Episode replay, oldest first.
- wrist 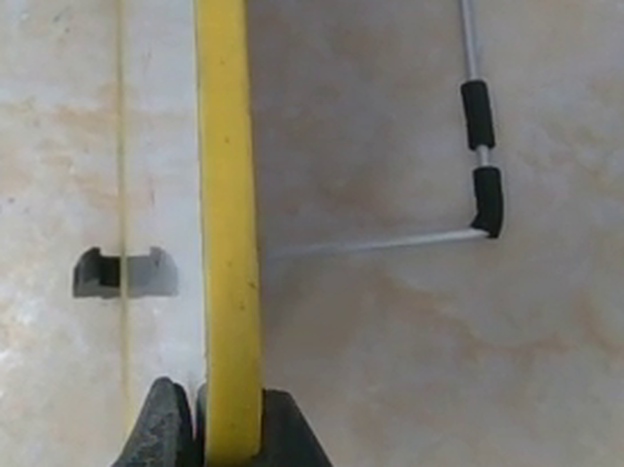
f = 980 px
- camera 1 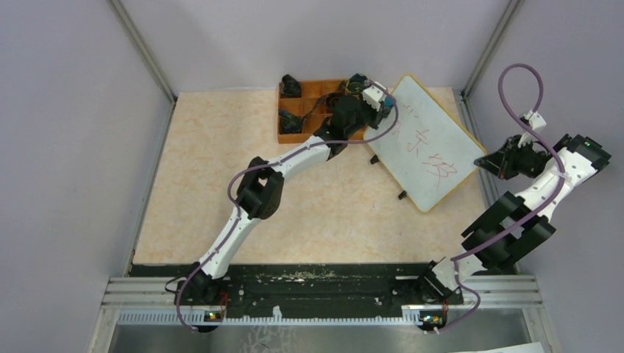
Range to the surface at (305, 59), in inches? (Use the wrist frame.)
16.5
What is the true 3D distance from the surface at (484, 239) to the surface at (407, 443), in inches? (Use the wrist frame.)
3.3
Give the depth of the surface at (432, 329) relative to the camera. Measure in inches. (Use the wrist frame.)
14.8
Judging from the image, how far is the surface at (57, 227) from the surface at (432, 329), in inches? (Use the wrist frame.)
6.7
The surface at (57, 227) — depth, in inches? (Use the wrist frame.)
16.9
